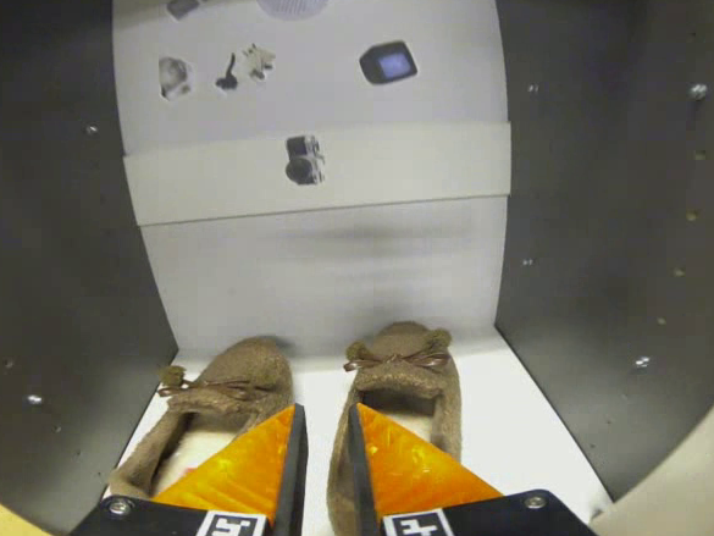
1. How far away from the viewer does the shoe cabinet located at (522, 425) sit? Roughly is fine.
around 26 cm
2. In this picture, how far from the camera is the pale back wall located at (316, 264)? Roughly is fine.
around 35 cm
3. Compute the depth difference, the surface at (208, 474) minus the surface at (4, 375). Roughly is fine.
around -5 cm
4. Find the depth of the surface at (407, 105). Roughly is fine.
around 30 cm
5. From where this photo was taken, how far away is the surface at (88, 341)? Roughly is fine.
around 23 cm
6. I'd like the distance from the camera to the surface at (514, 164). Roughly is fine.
around 31 cm
